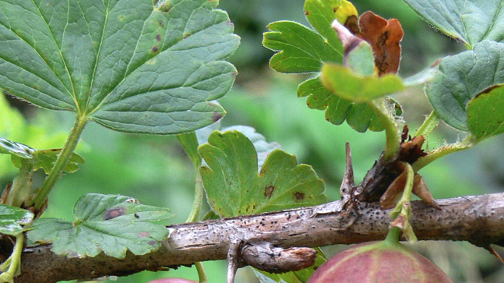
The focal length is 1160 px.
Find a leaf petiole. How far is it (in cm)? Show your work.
Pixel: (59, 163)
Edges: (33, 212), (84, 116)
Span in pixels = √((84 − 33)² + (212 − 116)²) = 109 px
True span ≈ 1.2 cm
Distance = focal length × true span / span in pixels = 1160 × 1.2 / 109 = 12.8 cm
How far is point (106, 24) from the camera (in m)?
0.135
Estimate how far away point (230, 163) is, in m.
0.137
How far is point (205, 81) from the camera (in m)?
0.135
